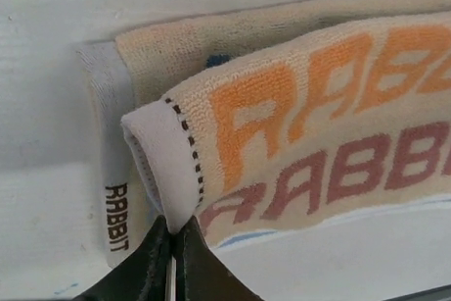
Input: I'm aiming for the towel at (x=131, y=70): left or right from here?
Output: Left.
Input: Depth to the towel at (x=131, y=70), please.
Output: 15.2 cm.
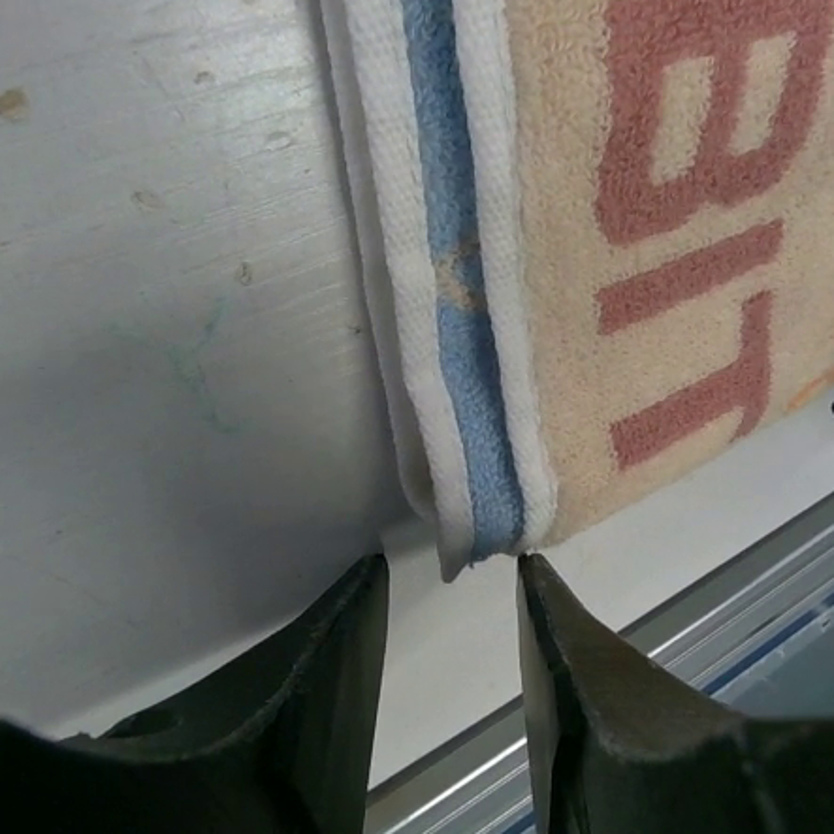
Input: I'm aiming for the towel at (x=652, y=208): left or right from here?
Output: Right.
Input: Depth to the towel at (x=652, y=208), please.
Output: 10.9 cm.
